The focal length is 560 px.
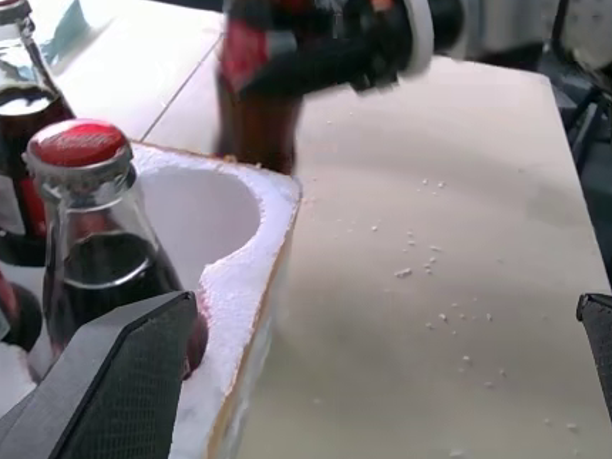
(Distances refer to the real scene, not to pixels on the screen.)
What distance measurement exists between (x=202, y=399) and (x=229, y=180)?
12.5cm

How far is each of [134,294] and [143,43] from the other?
0.491 meters

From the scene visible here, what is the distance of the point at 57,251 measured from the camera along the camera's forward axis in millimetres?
175

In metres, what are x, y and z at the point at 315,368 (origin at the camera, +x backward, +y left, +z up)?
(-0.318, -0.005, -0.080)

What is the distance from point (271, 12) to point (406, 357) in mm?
205

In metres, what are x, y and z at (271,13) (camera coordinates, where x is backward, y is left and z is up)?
(-0.285, 0.017, 0.106)

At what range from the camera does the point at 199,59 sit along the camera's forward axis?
23.59 inches

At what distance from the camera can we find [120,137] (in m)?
0.168

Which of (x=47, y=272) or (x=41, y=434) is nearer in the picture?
(x=41, y=434)

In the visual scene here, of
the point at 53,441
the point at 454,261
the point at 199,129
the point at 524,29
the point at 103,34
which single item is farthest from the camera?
the point at 103,34

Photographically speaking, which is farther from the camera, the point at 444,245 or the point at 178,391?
the point at 444,245

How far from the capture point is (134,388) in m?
0.075

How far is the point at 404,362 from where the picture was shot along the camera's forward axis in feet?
1.076

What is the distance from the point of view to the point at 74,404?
0.064 m

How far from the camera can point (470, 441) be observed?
0.292m

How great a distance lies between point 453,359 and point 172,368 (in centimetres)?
27.3

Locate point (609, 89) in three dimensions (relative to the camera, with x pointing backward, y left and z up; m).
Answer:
(-0.327, -0.180, 0.083)

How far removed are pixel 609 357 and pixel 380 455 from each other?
21.4 cm

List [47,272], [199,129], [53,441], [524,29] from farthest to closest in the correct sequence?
[199,129], [524,29], [47,272], [53,441]

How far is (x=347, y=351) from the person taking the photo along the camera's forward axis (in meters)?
0.330

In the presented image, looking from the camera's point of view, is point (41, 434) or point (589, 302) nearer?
point (41, 434)

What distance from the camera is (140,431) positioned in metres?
0.076

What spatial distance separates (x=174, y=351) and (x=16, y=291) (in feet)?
0.624
